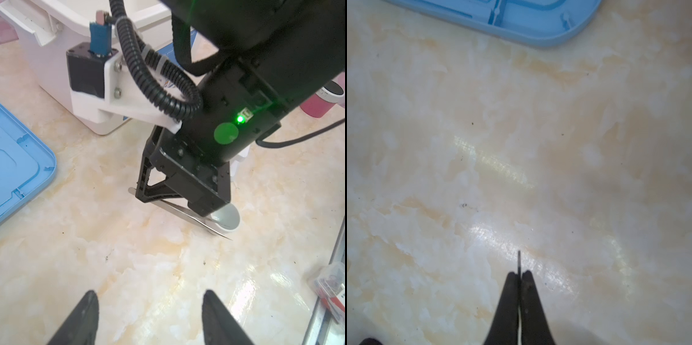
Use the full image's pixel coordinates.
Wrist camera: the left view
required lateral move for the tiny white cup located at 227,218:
Right.
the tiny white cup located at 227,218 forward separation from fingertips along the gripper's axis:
6.5 in.
